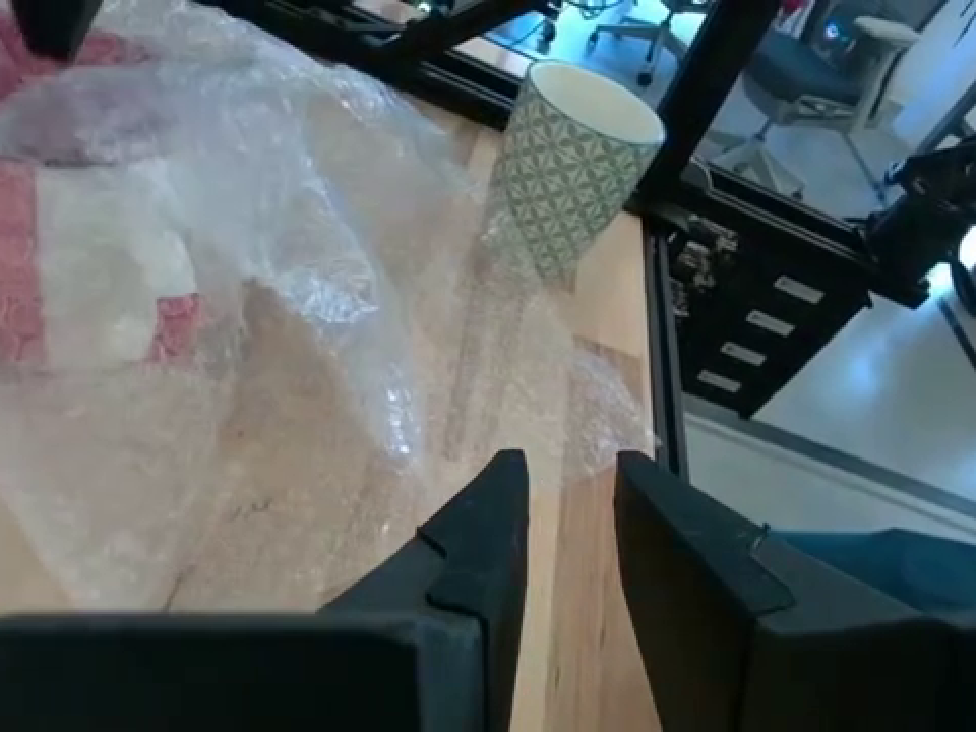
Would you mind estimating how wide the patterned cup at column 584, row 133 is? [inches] 3 in wide.
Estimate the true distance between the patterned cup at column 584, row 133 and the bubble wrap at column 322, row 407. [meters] About 0.19 m.
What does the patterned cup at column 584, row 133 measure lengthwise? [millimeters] Looks like 105 mm.
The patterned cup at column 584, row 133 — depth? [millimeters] The depth is 333 mm.
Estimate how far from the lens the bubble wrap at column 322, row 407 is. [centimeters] Close to 29 cm.
